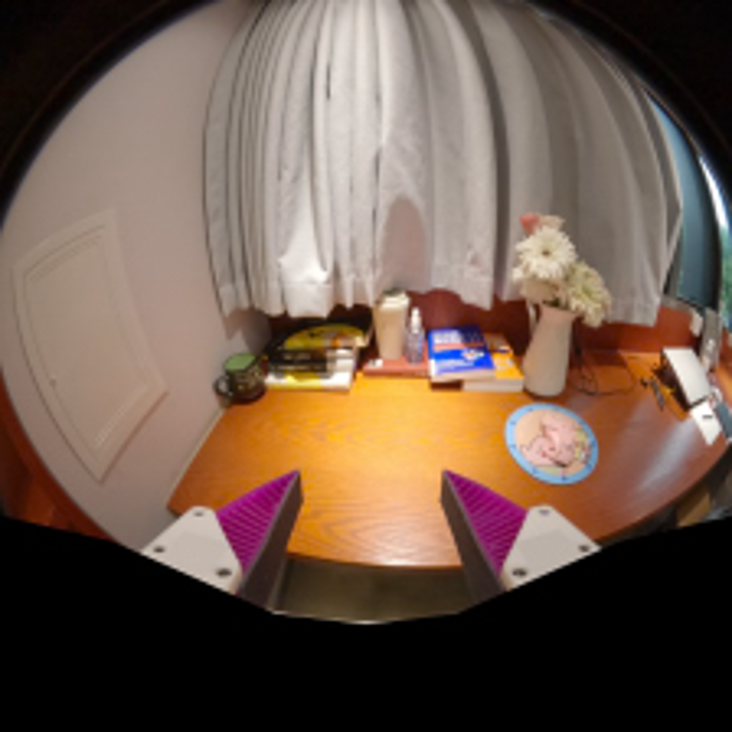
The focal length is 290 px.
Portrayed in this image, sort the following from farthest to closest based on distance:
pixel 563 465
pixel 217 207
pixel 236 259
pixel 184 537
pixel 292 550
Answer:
pixel 236 259 → pixel 217 207 → pixel 563 465 → pixel 292 550 → pixel 184 537

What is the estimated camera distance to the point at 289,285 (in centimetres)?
53.3

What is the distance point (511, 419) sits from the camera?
1.713 feet

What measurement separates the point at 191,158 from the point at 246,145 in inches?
5.00

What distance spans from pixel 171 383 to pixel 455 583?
1.175 metres

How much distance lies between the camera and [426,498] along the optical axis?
1.340 ft

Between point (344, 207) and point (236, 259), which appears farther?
point (236, 259)

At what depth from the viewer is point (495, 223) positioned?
467mm

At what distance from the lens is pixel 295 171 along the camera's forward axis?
1.462ft

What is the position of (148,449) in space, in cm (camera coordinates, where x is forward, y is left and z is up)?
(37.8, 38.8, -15.0)

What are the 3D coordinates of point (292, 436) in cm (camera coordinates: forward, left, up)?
(54.8, 14.8, -14.2)

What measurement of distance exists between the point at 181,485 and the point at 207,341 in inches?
12.43

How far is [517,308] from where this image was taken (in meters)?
0.704

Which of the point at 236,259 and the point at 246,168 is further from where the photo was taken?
the point at 236,259

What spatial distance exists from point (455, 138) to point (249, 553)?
0.731m

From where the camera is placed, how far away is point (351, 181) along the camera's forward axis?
45.3 centimetres

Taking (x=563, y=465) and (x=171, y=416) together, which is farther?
(x=171, y=416)

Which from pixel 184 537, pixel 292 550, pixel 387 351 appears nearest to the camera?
pixel 184 537

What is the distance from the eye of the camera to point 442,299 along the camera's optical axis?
0.728 meters

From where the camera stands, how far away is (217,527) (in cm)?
8.4

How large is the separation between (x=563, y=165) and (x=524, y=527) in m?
0.803

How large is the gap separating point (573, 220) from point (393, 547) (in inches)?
33.08

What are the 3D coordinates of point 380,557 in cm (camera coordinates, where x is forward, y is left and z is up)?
(33.2, -2.0, -26.7)
